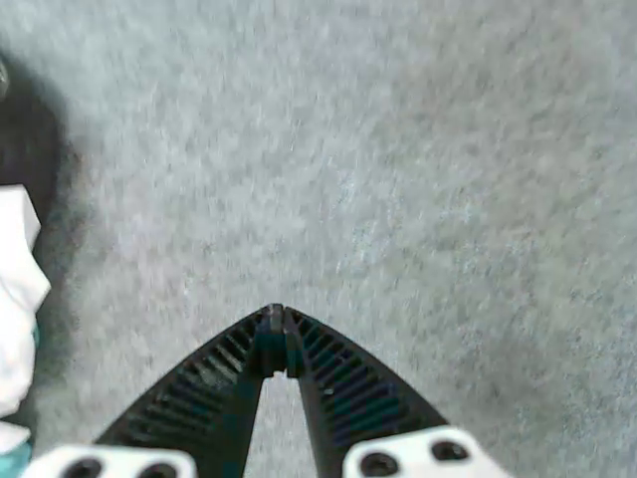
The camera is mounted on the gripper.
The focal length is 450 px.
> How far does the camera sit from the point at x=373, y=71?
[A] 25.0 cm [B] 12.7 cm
A
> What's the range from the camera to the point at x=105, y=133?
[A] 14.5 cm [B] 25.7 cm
B
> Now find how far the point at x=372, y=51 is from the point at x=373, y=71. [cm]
1.1 cm
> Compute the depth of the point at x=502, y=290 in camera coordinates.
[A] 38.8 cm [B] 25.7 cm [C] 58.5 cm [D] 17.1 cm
B
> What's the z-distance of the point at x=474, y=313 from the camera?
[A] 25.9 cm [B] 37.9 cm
A
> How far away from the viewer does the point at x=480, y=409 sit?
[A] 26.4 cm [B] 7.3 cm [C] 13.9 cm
A
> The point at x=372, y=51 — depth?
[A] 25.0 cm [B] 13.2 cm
A
